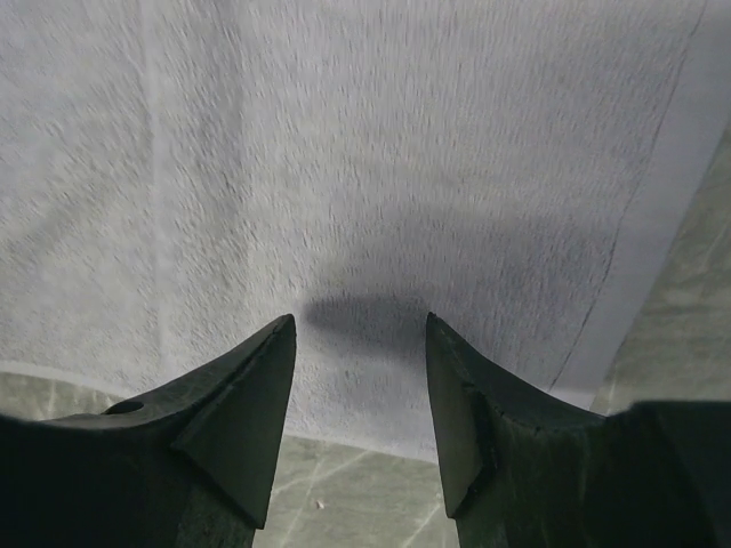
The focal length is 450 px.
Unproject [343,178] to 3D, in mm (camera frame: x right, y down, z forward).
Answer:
(-10, -28, 138)

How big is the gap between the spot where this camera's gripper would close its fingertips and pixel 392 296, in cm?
1.5

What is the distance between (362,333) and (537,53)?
0.10m

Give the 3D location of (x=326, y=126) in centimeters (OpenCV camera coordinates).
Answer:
(-1.4, -4.3, 13.2)

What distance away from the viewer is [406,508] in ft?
0.64

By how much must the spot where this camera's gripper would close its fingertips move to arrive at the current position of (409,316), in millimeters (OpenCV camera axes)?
(17, -3, 5)

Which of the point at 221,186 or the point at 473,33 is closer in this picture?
the point at 473,33

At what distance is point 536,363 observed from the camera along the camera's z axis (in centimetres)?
15.4

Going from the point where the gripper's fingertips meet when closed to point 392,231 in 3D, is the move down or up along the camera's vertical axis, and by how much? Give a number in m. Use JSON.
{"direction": "up", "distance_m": 0.031}

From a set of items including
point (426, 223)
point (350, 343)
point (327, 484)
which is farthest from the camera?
point (327, 484)

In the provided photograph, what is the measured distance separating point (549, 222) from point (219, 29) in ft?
0.36

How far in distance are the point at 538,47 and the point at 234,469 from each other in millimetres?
122

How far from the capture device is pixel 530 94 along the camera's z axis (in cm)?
11.9

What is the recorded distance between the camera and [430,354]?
13.7cm

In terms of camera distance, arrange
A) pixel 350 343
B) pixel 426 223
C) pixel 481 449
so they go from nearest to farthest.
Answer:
pixel 481 449 < pixel 426 223 < pixel 350 343

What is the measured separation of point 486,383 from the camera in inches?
3.49

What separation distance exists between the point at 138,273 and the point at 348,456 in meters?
0.11

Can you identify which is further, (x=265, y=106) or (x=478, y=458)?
(x=265, y=106)

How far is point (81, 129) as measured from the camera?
14.5 centimetres

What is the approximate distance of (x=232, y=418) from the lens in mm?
86

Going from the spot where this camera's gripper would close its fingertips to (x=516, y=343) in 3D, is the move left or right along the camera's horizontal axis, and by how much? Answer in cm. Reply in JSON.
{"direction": "right", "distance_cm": 5.3}

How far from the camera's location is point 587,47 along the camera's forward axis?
112 millimetres

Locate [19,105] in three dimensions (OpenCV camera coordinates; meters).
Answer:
(-0.115, -0.054, 0.145)

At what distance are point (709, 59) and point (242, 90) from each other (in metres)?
0.12

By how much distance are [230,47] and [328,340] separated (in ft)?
0.33

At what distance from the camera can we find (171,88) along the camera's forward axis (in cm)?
13.4
